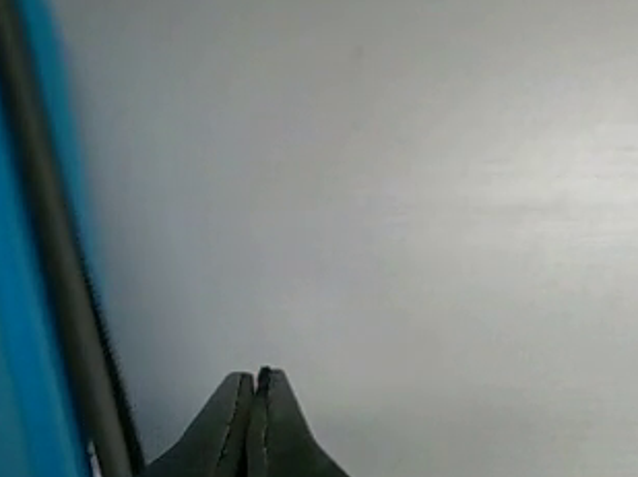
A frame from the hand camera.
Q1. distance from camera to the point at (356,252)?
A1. 268mm

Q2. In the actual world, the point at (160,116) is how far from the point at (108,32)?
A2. 38mm

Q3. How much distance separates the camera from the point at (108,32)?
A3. 293mm

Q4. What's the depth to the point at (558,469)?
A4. 248mm

